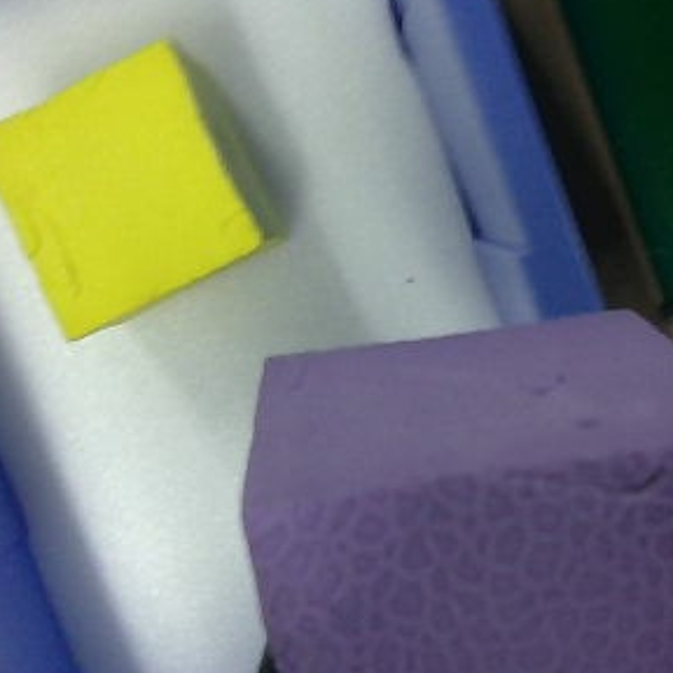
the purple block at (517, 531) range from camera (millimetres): 114
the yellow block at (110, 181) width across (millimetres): 59
